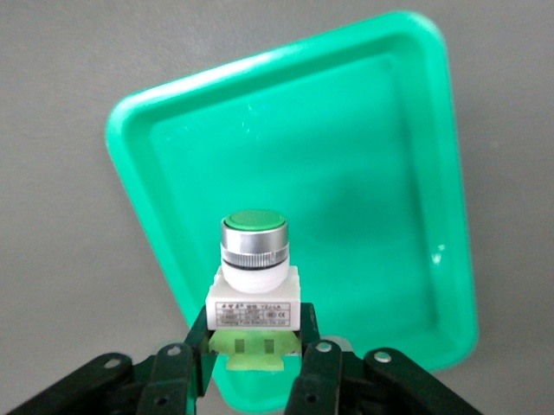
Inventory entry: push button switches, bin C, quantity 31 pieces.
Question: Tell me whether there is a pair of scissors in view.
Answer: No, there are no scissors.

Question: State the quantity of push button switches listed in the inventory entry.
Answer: The entry lists 31 pieces.

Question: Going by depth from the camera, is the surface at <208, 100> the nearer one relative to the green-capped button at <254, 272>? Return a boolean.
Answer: false

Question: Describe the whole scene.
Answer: A black gripper holds a push button switch with a green cap, a silver ring and a white body with a printed label. Beneath it, a shallow green plastic tray rests at an angle on a plain grey surface.

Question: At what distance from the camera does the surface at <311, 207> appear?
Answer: roughly 0.310 m

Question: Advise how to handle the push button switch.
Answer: Grip its body gently, avoiding the cap.

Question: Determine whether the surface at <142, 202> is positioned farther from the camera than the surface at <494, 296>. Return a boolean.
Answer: false

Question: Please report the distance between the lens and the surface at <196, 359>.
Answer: roughly 0.122 m

